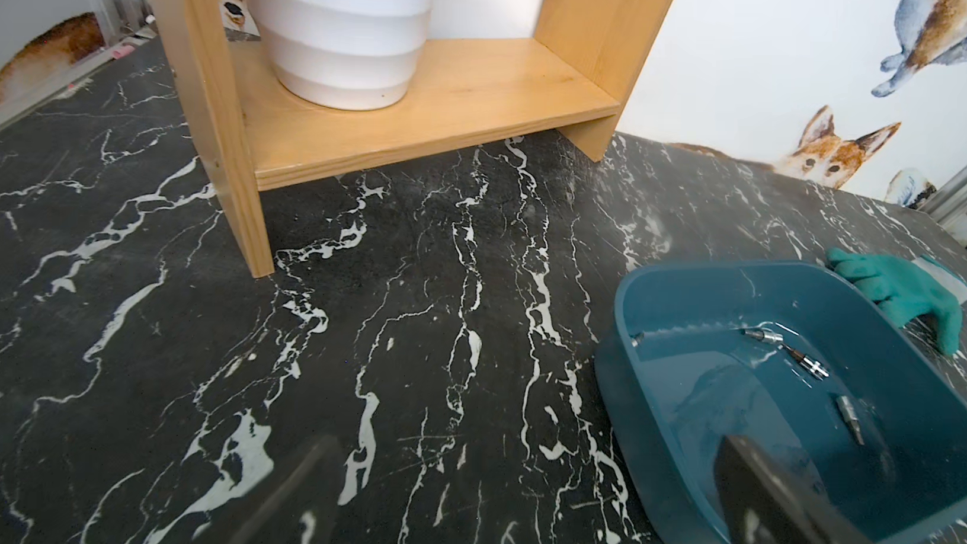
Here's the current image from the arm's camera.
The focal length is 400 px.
Q1. What forward distance along the approach axis separates the fingertips from the dark teal storage box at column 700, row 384? Answer in cm. Just the number.
A1. 15.3

Q2. what's the side-to-side gap from the fingers to the dark teal storage box
Answer in cm. Just the number. Use signs: + is right.
A2. 12.5

